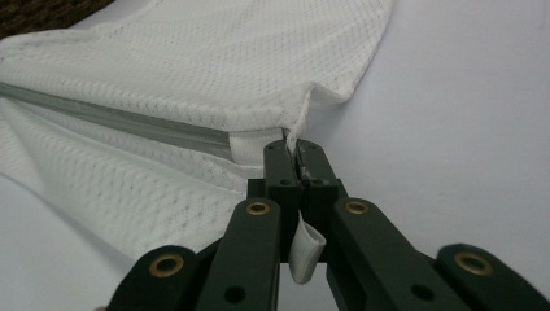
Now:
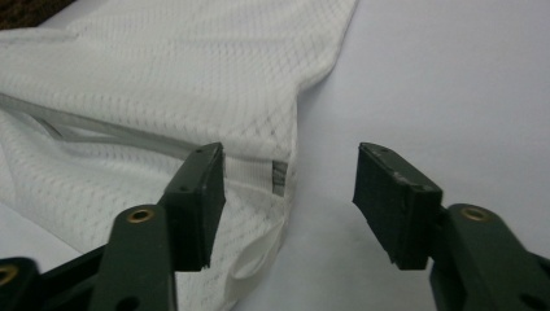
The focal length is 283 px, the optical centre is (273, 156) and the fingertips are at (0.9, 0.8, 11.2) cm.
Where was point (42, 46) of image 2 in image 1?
[66, 46]
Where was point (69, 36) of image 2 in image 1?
[93, 37]
